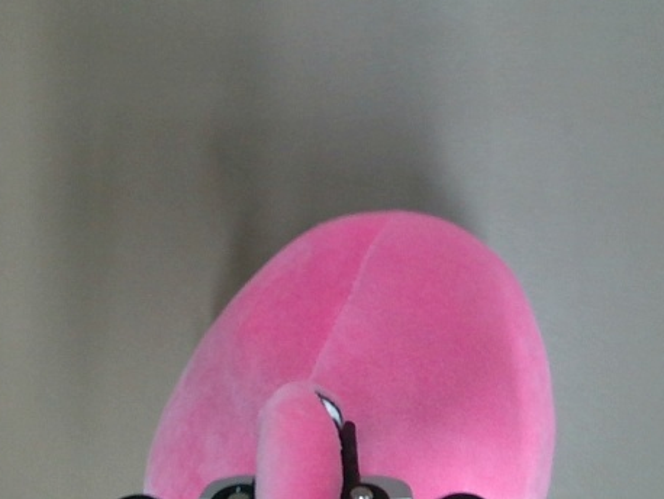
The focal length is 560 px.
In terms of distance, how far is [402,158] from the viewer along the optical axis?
324mm

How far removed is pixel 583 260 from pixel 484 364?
0.16 m

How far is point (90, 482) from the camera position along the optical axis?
347 millimetres

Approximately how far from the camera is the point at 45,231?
35.5 centimetres

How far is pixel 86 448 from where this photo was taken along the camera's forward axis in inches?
13.69

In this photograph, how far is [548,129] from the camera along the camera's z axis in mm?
312

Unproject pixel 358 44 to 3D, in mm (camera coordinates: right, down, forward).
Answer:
(16, -121, 329)

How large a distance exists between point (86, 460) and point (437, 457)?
0.27 meters

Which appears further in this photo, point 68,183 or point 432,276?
point 68,183

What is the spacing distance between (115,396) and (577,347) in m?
0.27

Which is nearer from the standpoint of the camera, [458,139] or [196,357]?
[196,357]

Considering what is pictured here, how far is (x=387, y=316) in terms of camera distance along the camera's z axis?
0.587 feet

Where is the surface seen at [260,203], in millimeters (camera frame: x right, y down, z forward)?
(-42, -27, 335)

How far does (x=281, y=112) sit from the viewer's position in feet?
1.10

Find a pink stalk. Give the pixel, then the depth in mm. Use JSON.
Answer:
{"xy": [296, 476], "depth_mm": 114}

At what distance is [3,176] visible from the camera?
0.36 m

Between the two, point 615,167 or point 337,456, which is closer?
point 337,456

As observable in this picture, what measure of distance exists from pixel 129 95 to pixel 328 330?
24.2cm
